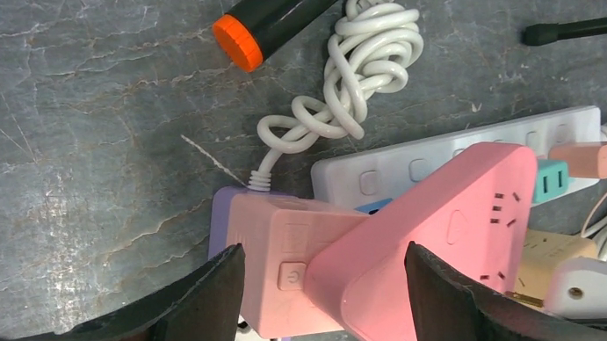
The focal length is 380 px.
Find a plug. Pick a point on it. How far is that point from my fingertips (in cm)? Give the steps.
Where the fingertips would meet: at (326, 254), depth ≈ 14.9 cm
Plug: at (592, 157), depth ≈ 30.5 cm
Forward = object depth - fingertip depth = 30.5 - 14.9 = 15.6 cm
Right of the fingertips ≈ 21.3 cm
Down from the fingertips ≈ -5.8 cm
Total distance = √(forward² + right² + down²) = √(15.6² + 21.3² + (-5.8)²) = 27.0 cm
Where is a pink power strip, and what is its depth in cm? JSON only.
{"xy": [460, 214], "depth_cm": 17.4}
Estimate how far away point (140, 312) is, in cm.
8.3
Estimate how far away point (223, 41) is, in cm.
22.0
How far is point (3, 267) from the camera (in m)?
0.199
